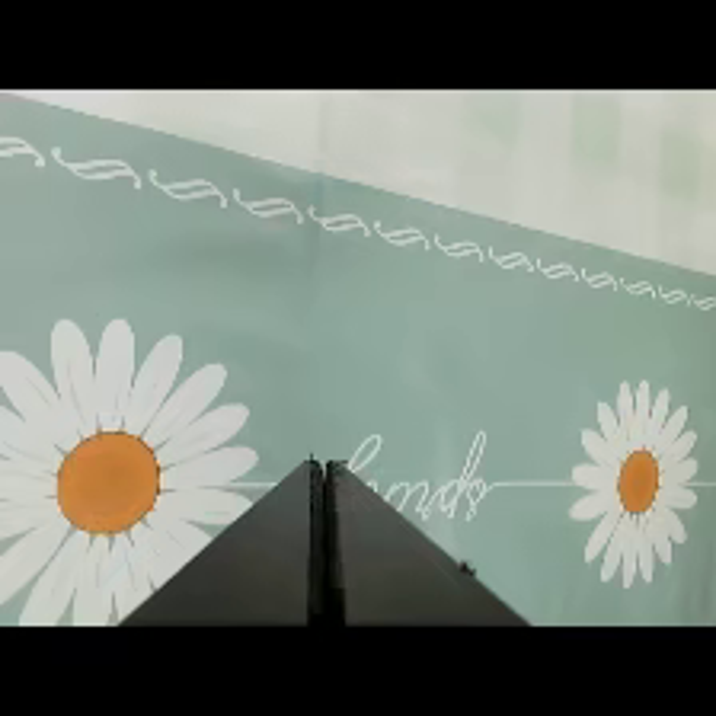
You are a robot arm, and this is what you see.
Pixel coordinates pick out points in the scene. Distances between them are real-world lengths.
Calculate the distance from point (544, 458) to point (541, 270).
0.10 m

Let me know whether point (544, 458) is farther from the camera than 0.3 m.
yes

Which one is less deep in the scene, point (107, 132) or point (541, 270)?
point (107, 132)

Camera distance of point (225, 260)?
0.30 m

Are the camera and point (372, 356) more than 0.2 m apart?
yes

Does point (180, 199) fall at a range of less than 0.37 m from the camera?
yes

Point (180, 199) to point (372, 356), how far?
0.11 m

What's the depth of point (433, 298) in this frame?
0.36 m

